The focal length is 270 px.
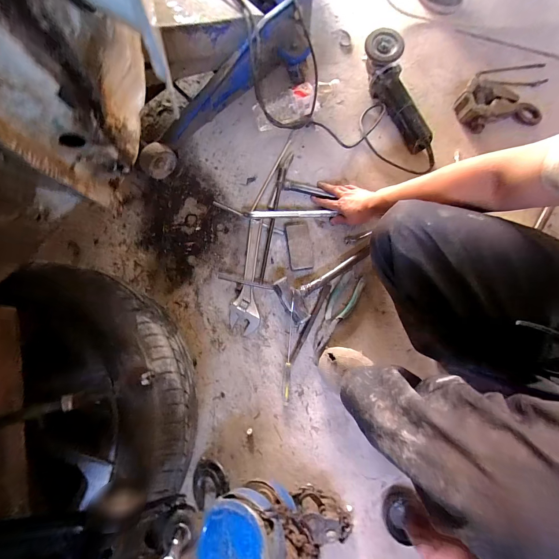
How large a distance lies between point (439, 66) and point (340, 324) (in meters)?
0.76

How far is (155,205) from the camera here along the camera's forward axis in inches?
27.89

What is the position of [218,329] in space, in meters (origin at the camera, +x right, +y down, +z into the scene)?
(-0.143, 0.118, 0.639)

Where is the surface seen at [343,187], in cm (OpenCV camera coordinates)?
(15.2, -22.1, 65.5)

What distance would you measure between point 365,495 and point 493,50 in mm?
1155

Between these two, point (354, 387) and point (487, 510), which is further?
point (354, 387)

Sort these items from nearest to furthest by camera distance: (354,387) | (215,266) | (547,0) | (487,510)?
(487,510) → (354,387) → (215,266) → (547,0)

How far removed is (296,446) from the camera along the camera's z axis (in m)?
0.59

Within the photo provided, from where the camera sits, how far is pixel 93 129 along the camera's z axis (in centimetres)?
24.6

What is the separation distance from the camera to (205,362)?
0.62m

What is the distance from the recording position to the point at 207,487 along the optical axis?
559mm

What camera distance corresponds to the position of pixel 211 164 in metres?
0.74

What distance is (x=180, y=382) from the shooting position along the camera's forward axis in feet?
1.59

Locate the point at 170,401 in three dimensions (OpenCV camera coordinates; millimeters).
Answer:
(-179, 200, 449)

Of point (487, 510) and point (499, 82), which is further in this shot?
point (499, 82)

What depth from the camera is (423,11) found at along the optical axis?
77.0 centimetres

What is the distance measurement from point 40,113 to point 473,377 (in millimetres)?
704

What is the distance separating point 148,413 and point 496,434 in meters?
0.44

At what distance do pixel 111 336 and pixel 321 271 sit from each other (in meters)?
0.45

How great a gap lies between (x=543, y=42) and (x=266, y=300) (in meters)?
1.02

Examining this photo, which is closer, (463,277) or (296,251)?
(463,277)

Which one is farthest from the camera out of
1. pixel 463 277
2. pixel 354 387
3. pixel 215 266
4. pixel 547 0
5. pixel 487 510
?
pixel 547 0

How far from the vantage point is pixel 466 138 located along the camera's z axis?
708 mm
